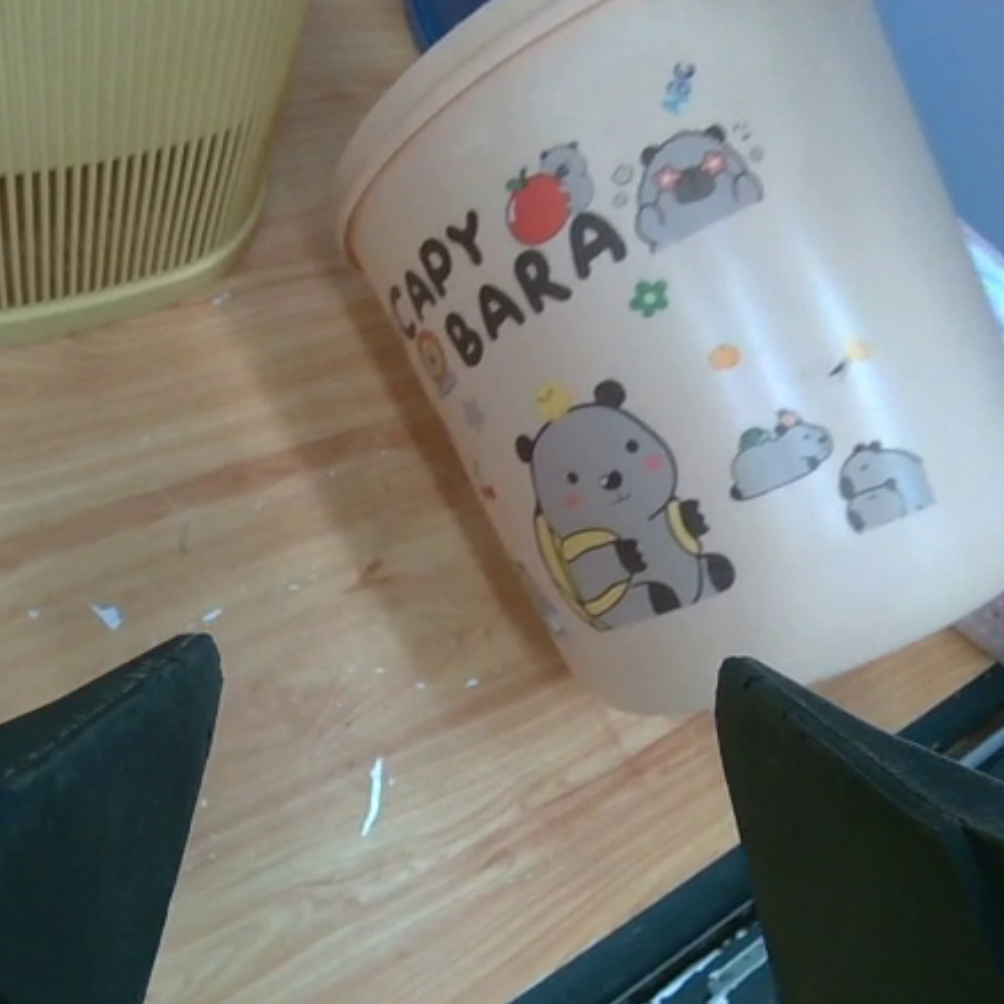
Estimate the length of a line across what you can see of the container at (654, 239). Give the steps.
Actual size ≈ 19.5 cm
Opposite edges: (445, 423), (955, 224)
Apparent size = sqrt((955 - 445)^2 + (423 - 224)^2) = 547 px
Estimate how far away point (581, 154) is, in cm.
28.2
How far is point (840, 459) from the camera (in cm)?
28.2
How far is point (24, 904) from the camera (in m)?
0.09
